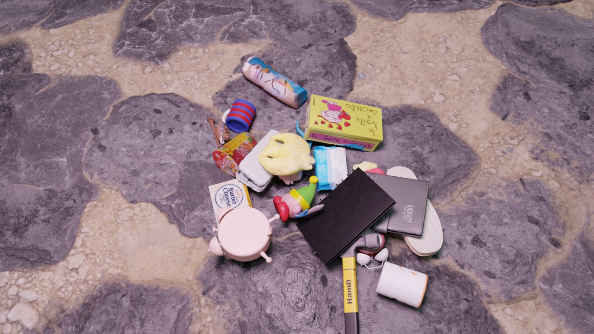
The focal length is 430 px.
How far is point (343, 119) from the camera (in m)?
1.215
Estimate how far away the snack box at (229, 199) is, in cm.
115.8
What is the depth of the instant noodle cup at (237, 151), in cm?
124.4
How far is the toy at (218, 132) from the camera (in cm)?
131.3
